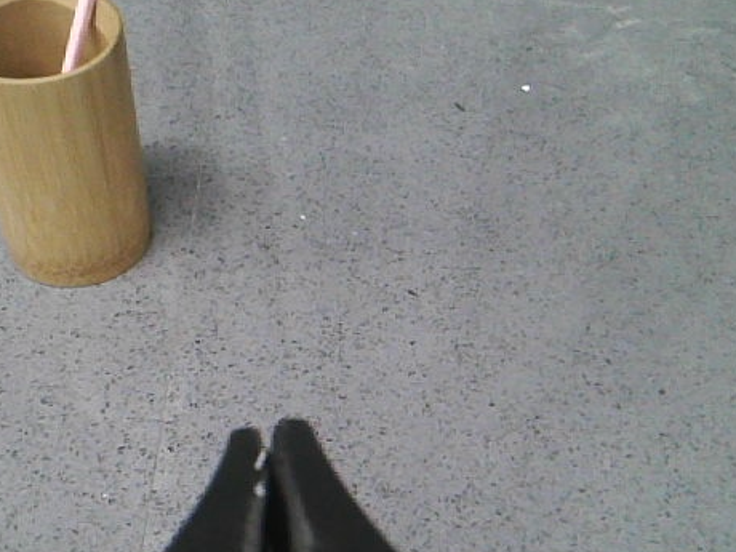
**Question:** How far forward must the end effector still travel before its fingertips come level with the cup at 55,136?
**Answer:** 23.5 centimeters forward.

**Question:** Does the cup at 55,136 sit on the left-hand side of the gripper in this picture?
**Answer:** Yes.

